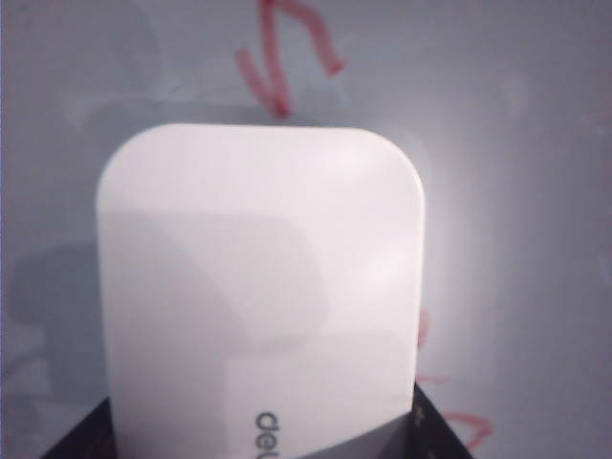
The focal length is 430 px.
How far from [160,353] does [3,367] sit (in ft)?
0.363

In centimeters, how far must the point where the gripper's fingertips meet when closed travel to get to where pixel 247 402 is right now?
0.7

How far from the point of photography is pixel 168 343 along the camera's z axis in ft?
0.286

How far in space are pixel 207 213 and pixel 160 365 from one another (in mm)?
32

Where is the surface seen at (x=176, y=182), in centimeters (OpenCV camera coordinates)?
(-2.6, -0.9, 8.3)

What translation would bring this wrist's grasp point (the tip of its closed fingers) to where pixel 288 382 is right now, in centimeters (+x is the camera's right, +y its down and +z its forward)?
(0.4, -0.5, -0.5)

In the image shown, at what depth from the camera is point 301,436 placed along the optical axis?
92mm

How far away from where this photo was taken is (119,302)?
3.35 inches

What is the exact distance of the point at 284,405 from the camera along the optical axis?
0.091 m

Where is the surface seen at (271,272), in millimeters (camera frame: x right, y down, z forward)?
(-8, 9, 87)

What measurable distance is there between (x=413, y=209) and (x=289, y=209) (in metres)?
0.025

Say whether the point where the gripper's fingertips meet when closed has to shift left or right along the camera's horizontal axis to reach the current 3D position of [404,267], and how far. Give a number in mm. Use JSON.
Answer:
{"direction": "right", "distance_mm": 28}

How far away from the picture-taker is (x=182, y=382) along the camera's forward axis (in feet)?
0.291

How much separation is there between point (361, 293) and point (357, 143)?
0.030 meters

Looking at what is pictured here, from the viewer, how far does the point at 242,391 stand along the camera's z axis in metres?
0.090

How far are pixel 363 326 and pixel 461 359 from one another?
9.4 centimetres

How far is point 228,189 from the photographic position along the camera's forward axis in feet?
0.275

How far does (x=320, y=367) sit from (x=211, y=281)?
0.029m

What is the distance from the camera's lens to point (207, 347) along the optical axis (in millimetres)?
88

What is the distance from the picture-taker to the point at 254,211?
0.085 meters

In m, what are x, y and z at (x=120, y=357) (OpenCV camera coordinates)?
(-0.038, 0.025, 0.086)
